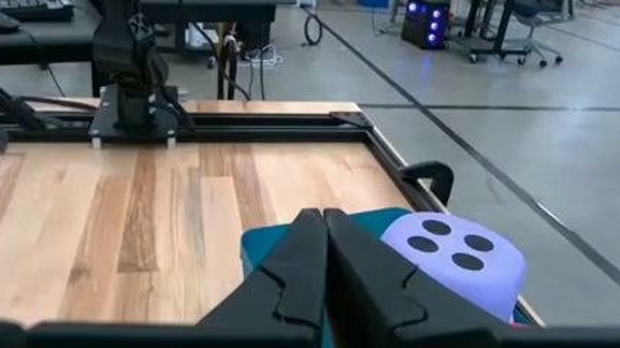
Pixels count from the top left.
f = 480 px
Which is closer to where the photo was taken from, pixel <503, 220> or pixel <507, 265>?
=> Closer: pixel <507, 265>
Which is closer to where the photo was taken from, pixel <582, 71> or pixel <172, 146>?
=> Closer: pixel <172, 146>
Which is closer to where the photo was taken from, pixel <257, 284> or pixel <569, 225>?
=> Closer: pixel <257, 284>
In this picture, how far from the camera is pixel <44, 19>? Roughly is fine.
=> Somewhere near 982 millimetres.
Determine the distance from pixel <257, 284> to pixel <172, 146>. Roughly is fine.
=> I get 666 millimetres.
